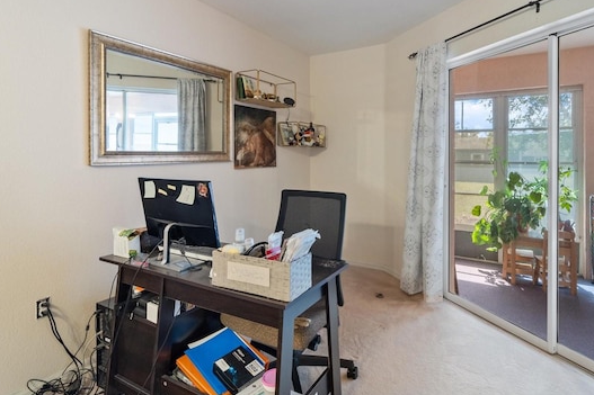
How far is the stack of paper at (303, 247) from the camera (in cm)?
119.3
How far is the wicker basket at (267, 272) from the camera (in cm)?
119.9
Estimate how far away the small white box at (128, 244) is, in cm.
158.5
